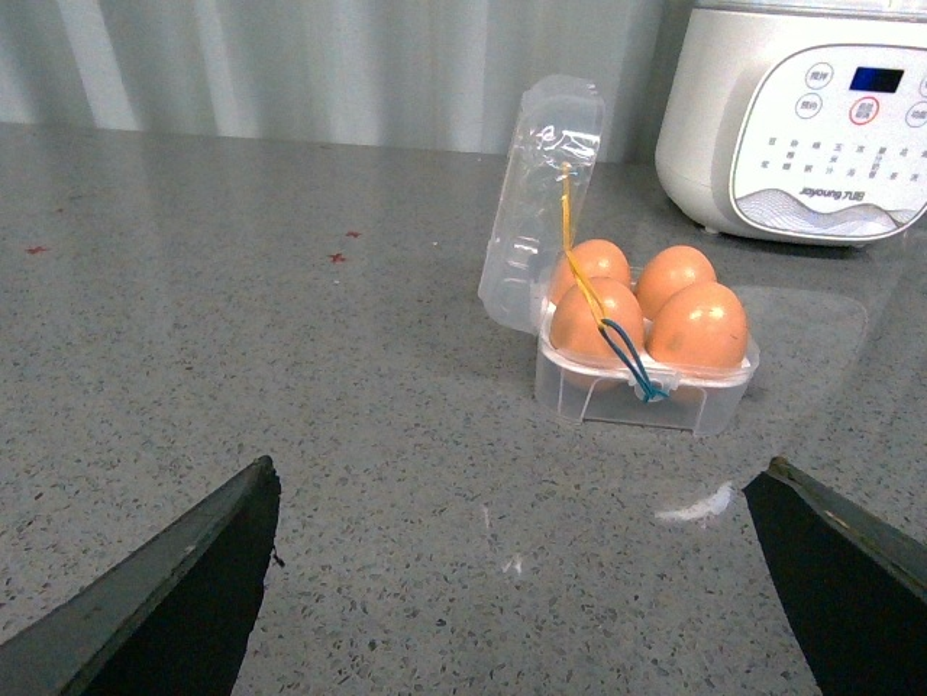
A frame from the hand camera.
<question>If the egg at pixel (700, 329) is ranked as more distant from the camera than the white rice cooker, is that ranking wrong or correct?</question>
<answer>wrong</answer>
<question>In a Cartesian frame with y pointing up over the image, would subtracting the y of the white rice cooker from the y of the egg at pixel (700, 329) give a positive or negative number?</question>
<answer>negative</answer>
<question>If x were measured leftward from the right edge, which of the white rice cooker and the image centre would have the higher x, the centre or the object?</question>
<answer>the centre</answer>
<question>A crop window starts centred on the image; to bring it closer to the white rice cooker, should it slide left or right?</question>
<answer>right</answer>
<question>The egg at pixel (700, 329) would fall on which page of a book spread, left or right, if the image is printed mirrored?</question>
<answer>left</answer>
